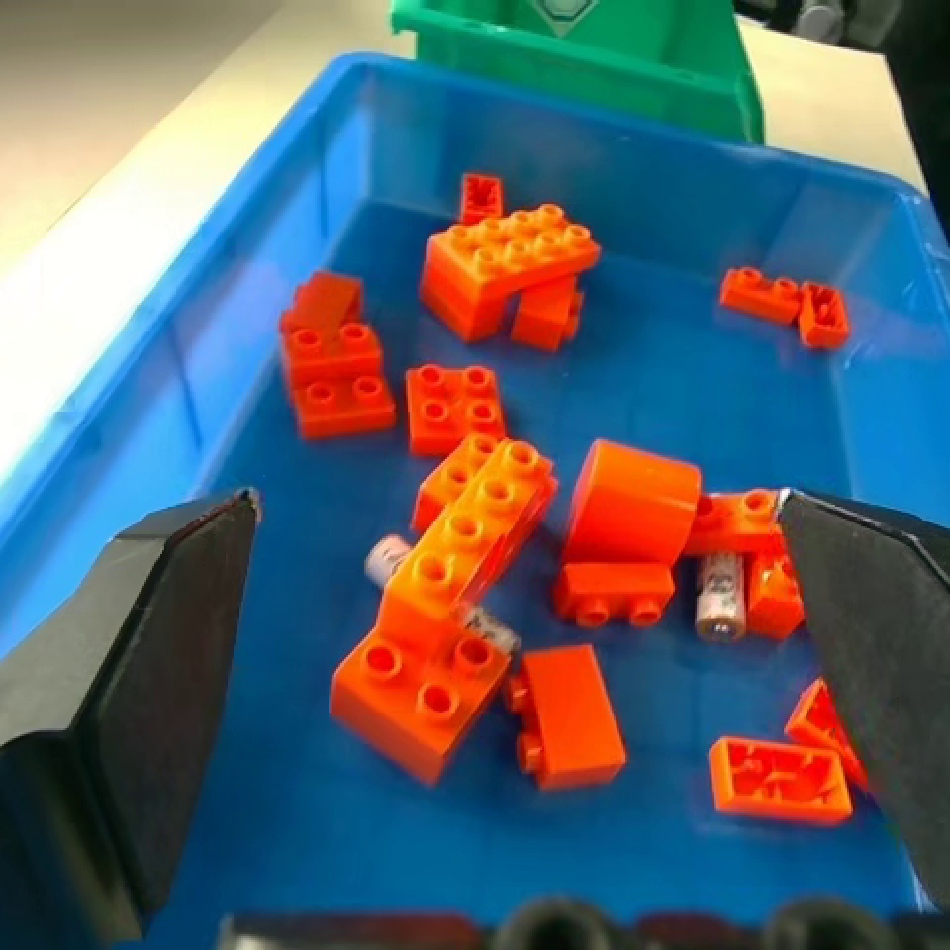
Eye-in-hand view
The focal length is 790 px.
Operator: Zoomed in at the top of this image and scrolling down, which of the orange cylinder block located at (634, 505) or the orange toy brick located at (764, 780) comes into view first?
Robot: the orange cylinder block
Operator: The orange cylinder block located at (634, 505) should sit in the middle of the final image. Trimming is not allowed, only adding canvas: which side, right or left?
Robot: right
